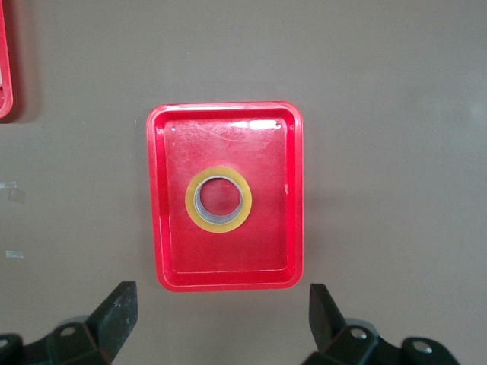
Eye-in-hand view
Question: How far past the fingertips, in the pointing direction, is the red tray at pixel [224, 160]?
Answer: About 0.382 meters.

Question: How far past the fingertips, in the pointing direction, is the tape at pixel [214, 223]?
Answer: About 0.332 meters.

Question: To point the jaws dead-on at the red tray at pixel [224, 160], how much should they move horizontally and vertically in the gripper's frame?
Answer: Left by 0.024 meters and up by 0.059 meters.

Question: What left-right shift would put the TCP in line with the tape at pixel [214, 223]?
Answer: Left by 0.039 meters.

